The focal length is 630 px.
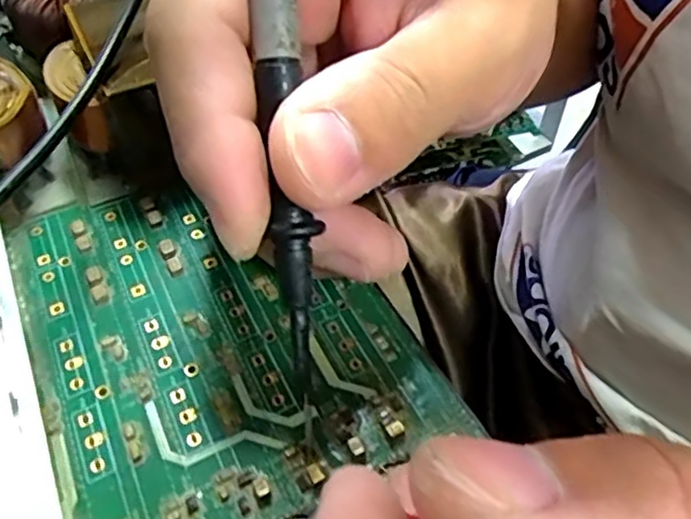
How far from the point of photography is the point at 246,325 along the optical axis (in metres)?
0.150

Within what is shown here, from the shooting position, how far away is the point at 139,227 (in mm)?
169

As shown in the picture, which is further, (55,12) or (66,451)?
(55,12)

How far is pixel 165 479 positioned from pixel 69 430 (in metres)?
0.024

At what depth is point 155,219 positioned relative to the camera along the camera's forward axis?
169 mm

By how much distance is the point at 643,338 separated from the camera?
277 millimetres

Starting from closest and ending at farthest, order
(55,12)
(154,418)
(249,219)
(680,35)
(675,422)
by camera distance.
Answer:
(249,219), (154,418), (55,12), (680,35), (675,422)

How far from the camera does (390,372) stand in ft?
0.467

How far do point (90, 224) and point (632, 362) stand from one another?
0.232m

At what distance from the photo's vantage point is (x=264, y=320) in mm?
151

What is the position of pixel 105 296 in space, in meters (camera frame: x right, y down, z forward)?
(-0.058, 0.009, 0.154)

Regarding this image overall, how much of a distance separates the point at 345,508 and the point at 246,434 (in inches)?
2.34

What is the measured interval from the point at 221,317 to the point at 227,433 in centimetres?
2.9

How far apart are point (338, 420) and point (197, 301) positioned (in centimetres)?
4.6

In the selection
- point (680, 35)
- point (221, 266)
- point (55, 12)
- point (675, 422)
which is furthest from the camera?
point (675, 422)

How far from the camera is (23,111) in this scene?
0.164m

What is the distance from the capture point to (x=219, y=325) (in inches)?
5.89

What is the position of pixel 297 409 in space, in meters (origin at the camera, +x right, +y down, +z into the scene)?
(-0.010, 0.032, 0.136)

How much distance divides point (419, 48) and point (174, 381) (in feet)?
0.288

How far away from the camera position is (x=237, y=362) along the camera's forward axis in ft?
0.470

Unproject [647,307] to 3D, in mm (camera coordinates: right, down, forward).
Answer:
(128, 20, 274)

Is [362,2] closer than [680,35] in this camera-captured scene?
Yes

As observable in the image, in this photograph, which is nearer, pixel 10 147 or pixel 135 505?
pixel 135 505
